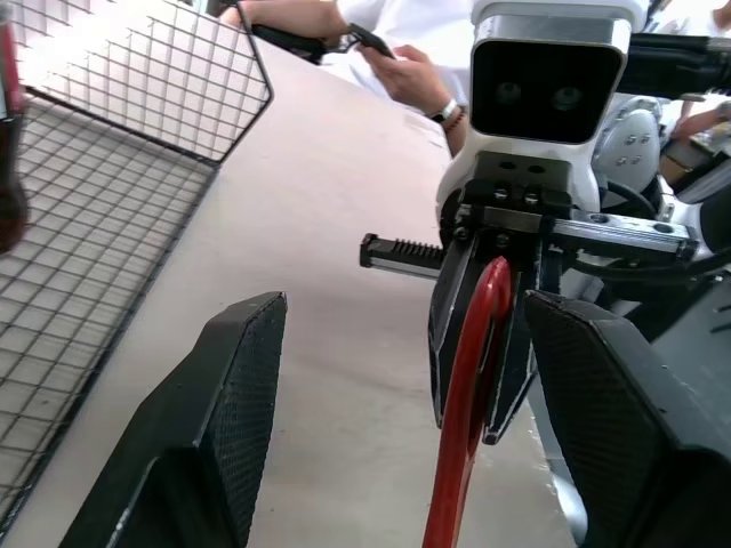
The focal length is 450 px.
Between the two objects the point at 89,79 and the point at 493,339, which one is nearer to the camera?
the point at 493,339

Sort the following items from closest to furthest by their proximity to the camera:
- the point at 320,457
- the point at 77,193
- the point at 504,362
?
the point at 504,362 → the point at 320,457 → the point at 77,193

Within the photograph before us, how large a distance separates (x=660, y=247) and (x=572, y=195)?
0.03 m

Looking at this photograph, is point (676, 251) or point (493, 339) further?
point (676, 251)

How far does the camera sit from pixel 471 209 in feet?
0.49

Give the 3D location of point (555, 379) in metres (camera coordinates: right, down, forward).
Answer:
(0.037, 0.020, 0.088)

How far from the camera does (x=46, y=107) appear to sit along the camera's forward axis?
30.3cm

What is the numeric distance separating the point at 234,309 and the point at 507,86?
0.340ft

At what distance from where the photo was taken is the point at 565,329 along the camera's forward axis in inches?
3.25

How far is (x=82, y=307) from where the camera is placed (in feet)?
0.68

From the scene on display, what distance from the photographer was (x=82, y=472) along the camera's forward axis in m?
0.16

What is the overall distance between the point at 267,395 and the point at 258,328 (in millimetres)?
12

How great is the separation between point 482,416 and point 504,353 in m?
0.02

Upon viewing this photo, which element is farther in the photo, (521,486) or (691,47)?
(521,486)

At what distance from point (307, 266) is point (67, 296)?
13.4 cm

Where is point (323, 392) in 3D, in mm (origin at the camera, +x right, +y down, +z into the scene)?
(-20, 60, 230)

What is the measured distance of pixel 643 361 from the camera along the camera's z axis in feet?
0.22

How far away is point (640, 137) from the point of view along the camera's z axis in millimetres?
231

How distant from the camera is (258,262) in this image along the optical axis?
27.9 cm

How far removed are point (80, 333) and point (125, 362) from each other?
0.078 ft

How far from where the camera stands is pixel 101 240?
24.1cm

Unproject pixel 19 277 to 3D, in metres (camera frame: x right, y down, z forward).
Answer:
(-0.157, 0.001, 0.205)

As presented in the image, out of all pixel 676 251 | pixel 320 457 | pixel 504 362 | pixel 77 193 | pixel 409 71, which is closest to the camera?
pixel 504 362
